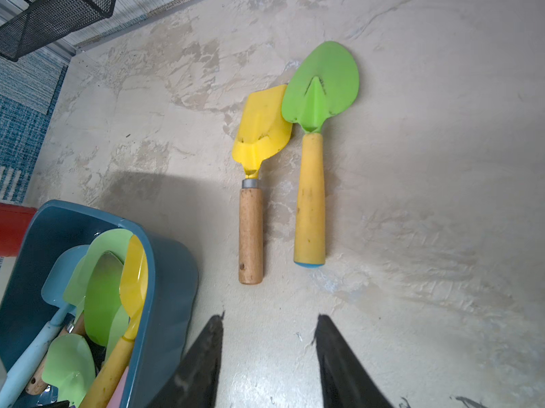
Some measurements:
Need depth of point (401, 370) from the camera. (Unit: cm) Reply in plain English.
In camera coordinates, point (401, 370) has a depth of 15.8 cm.
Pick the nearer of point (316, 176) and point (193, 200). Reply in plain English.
Between point (316, 176) and point (193, 200), the one more in the foreground is point (316, 176).
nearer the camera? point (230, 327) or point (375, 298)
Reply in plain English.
Of point (230, 327) and point (375, 298), the lower depth value goes to point (375, 298).
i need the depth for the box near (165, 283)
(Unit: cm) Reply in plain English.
The distance from the camera to the box near (165, 283) is 18.5 cm.
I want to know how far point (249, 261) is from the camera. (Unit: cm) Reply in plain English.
The distance between the lens and point (249, 261) is 20.0 cm.
